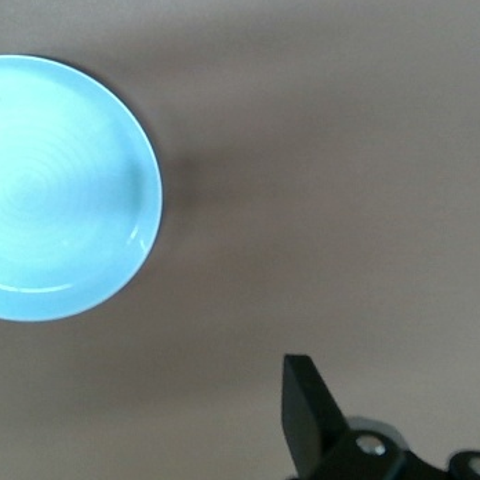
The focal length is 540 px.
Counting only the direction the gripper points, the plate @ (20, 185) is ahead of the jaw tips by 20.7 cm.
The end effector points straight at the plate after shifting 8.7 cm to the left and 2.8 cm up.
